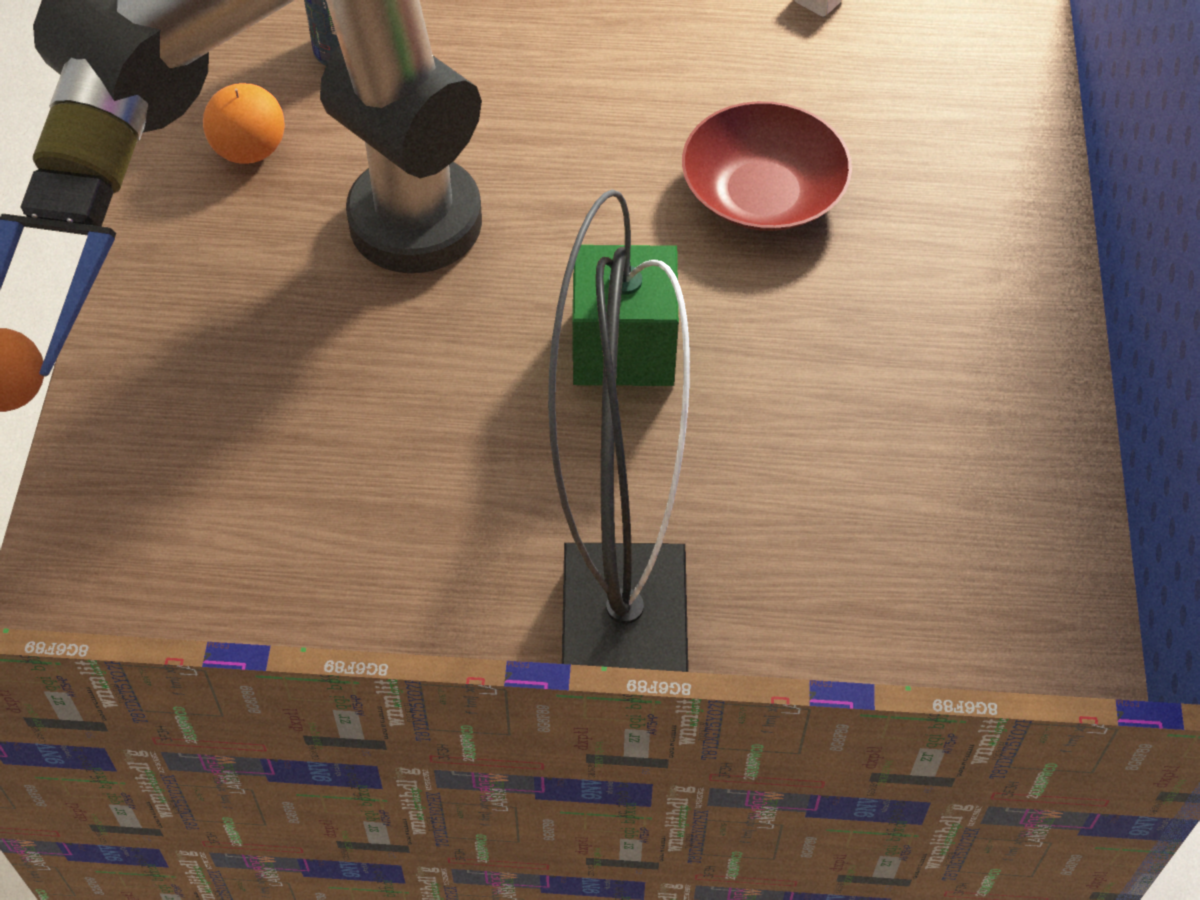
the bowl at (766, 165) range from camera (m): 1.76
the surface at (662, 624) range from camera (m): 1.43
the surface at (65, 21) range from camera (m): 1.44
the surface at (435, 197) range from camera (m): 1.65
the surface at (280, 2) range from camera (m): 1.41
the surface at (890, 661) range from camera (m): 1.47
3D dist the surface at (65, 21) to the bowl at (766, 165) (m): 0.68
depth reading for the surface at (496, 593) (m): 1.50
